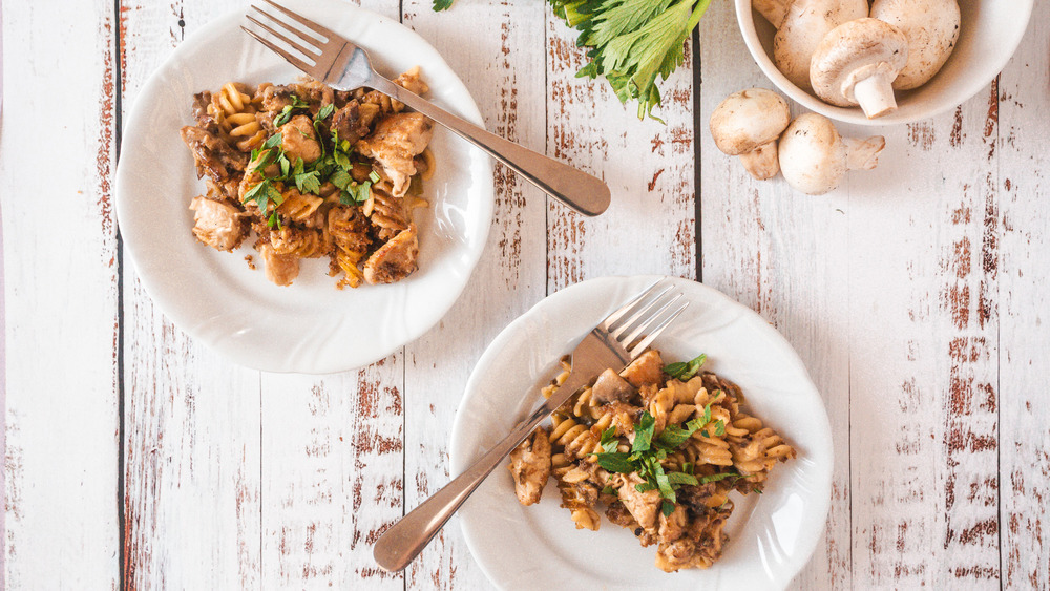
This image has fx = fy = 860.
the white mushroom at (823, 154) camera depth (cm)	41.6
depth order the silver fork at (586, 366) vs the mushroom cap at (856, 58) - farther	silver fork
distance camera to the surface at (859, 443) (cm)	46.2
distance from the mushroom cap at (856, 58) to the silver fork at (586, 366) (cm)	18.9
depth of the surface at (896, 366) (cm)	46.1
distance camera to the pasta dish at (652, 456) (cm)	41.5
